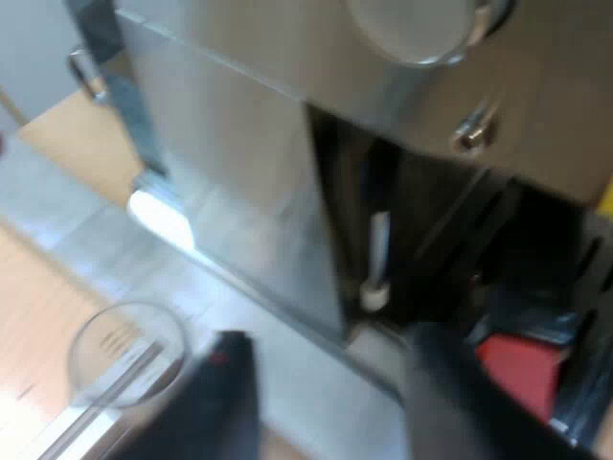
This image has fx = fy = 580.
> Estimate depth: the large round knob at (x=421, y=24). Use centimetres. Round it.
Roughly 13cm
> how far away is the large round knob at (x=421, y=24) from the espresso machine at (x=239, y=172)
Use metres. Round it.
Roughly 0.14m
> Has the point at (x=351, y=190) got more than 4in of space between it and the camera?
Yep
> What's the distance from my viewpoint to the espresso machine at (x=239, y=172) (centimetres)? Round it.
Roughly 26cm
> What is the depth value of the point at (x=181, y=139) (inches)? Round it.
Roughly 11in
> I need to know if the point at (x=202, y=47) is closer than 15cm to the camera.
Nope
